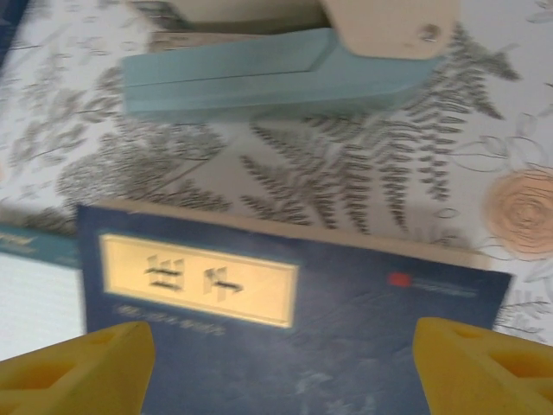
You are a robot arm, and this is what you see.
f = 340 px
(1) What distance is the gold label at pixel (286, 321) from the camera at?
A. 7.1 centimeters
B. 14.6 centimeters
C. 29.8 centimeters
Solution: B
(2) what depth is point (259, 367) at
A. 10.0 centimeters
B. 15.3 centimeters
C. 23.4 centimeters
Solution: B
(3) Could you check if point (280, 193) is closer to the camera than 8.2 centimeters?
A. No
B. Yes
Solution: A
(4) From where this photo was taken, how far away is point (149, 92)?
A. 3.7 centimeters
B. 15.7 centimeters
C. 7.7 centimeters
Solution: B
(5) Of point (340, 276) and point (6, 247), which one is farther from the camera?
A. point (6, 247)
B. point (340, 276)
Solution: A
